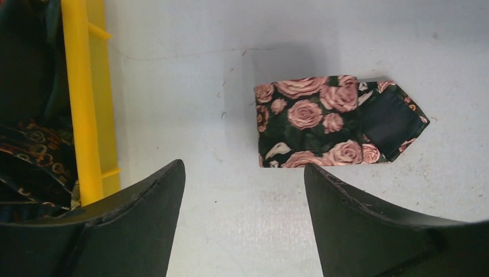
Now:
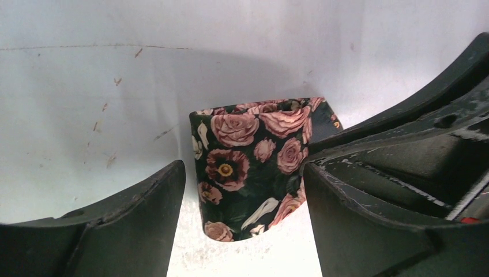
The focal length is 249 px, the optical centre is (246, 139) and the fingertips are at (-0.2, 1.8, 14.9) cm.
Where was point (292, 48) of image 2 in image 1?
[360, 42]
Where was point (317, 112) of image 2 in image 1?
[386, 94]
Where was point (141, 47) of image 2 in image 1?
[245, 50]
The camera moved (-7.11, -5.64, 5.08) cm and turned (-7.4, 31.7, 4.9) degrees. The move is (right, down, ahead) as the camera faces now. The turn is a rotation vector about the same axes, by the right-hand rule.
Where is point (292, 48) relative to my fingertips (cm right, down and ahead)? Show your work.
In image 1: (360, 42)
Lens distortion: small
With the camera's turn undone = (360, 42) rotated by (7.4, -31.7, -4.9) degrees = (207, 8)
Parallax in x = 207 − 292 = -85 px
Pixels from centre = 207 − 246 = -39 px
Depth = (focal length × move right − pixels from centre × move ahead) ÷ parallax = (249 × (-7.11) − (-39) × 5.08) ÷ (-85) = (-1770.39 − (-198.12)) ÷ (-85) = -1572.27 ÷ (-85) = 18.5 cm
Right of the camera = (x − centre x) × depth ÷ focal length = (292 − 246) × 18.5 ÷ 249 = 3.4 cm
Down from the camera = (y − centre y) × depth ÷ focal length = (48 − 139) × 18.5 ÷ 249 = -6.8 cm
Offset = (right, down, depth) − fingertips = (3.4, -6.8, 18.5) − (-0.2, 1.8, 14.9) = (3.6, -8.6, 3.6) cm
If I closed now, would that point be between the fingertips? no
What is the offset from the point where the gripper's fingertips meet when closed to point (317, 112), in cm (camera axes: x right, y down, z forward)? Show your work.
In image 1: (386, 94)
Lens distortion: small
With the camera's turn undone = (386, 94) rotated by (7.4, -31.7, -4.9) degrees = (232, 62)
Parallax in x = 232 − 317 = -85 px
Pixels from centre = 232 − 246 = -14 px
Depth = (focal length × move right − pixels from centre × move ahead) ÷ parallax = (249 × (-7.11) − (-14) × 5.08) ÷ (-85) = (-1770.39 − (-71.12)) ÷ (-85) = -1699.27 ÷ (-85) = 20.0 cm
Right of the camera = (x − centre x) × depth ÷ focal length = (317 − 246) × 20.0 ÷ 249 = 5.7 cm
Down from the camera = (y − centre y) × depth ÷ focal length = (112 − 139) × 20.0 ÷ 249 = -2.2 cm
Offset = (right, down, depth) − fingertips = (5.7, -2.2, 20.0) − (-0.2, 1.8, 14.9) = (5.9, -4.0, 5.1) cm
If I closed now, would that point be between the fingertips? no
